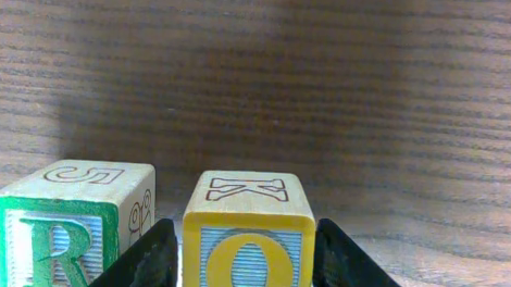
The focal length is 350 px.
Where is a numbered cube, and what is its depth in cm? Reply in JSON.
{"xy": [249, 223], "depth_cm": 7.7}
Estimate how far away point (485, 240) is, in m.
0.11
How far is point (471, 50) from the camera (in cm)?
10.0
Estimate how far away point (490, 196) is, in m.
0.11
